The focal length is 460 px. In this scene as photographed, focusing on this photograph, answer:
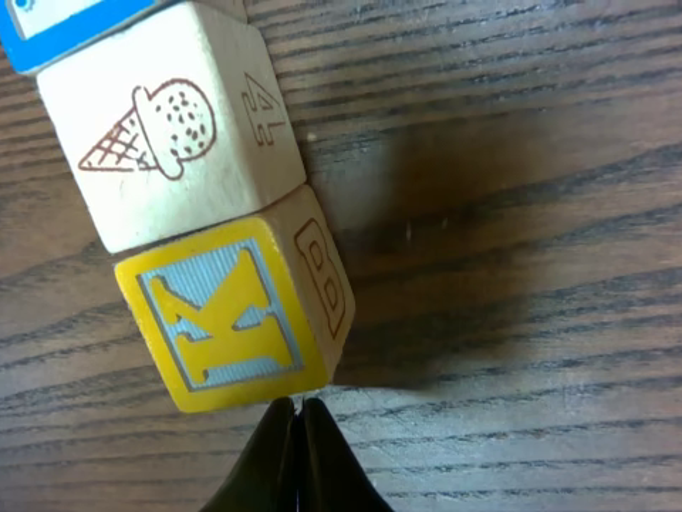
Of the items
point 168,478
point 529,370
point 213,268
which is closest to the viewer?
point 213,268

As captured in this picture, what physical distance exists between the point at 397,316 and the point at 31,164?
9.5cm

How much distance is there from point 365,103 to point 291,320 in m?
0.045

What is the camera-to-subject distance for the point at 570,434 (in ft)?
0.341

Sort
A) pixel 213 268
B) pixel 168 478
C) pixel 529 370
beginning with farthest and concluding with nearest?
pixel 168 478 > pixel 529 370 > pixel 213 268

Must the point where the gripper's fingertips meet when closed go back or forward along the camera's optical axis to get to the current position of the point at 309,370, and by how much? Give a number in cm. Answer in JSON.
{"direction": "back", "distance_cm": 1.7}

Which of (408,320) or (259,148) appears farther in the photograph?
(408,320)

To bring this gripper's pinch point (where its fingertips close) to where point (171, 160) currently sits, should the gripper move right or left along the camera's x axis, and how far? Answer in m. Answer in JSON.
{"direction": "left", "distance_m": 0.017}

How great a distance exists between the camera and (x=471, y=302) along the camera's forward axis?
0.099 m

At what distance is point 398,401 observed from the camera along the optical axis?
109 millimetres

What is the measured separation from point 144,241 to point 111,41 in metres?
0.030

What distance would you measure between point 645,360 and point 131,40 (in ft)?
0.360

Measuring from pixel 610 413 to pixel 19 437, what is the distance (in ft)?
0.531

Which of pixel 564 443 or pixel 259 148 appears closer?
pixel 259 148

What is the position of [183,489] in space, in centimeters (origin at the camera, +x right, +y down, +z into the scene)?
(-4.5, 6.7, 12.9)

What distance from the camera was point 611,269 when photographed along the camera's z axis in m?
0.093

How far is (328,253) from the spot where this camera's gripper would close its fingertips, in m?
0.036

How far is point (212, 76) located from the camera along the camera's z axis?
0.066 metres

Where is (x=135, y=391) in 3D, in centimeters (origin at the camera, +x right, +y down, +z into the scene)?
(-5.6, 3.7, 12.1)

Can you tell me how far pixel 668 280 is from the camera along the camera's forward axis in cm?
9.2

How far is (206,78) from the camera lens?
6.5cm

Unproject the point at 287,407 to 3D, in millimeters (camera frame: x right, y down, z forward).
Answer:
(-10, 28, 85)

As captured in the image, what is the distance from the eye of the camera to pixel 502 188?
3.61 inches

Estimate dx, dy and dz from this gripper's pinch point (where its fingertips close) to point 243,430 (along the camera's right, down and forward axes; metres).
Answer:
(-0.016, 0.011, 0.024)

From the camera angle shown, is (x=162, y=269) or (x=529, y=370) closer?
(x=162, y=269)

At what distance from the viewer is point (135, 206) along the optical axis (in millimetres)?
72
